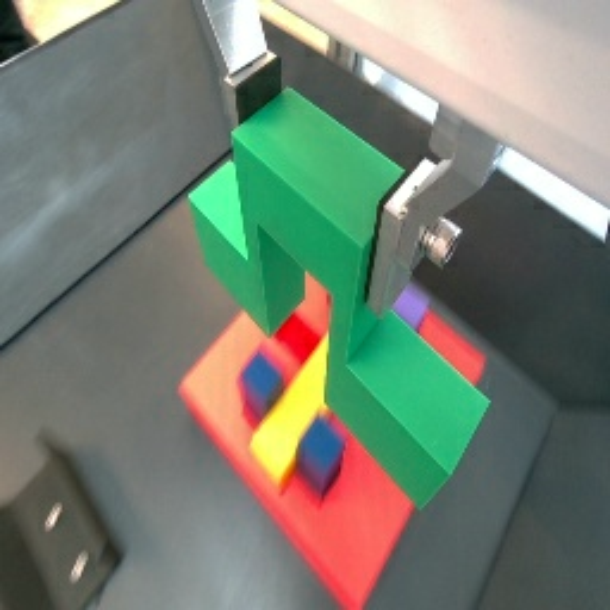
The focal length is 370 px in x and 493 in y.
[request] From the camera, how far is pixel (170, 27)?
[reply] 553mm
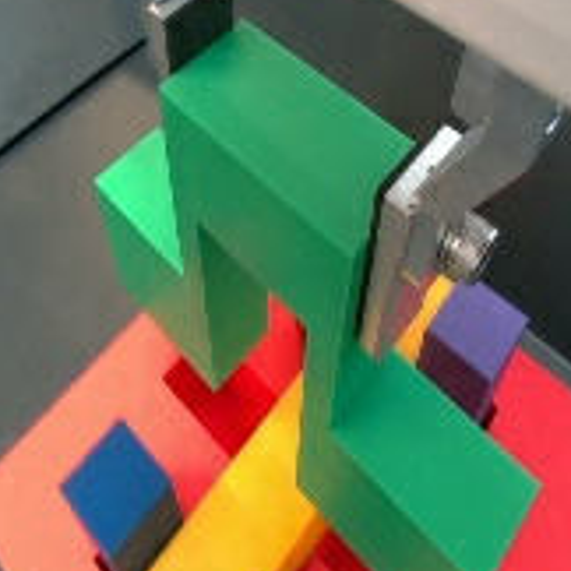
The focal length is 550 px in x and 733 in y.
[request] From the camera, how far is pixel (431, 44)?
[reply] 356mm
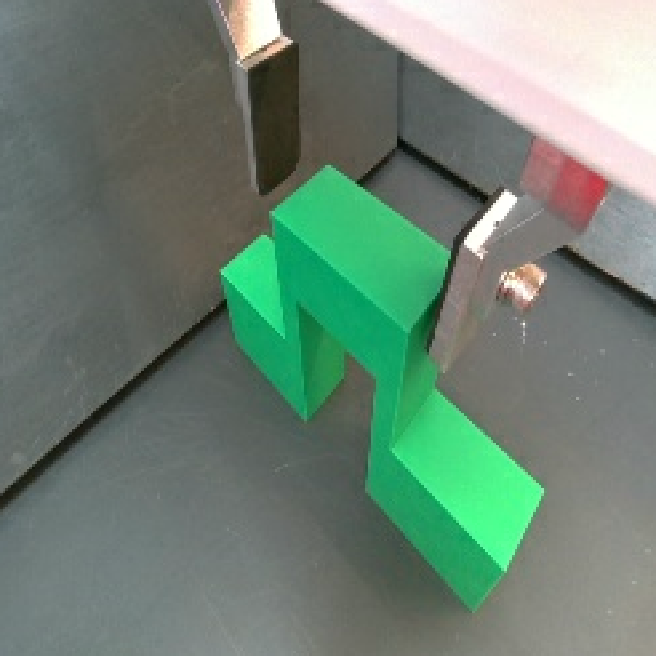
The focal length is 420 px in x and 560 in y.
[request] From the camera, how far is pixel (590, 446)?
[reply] 212mm
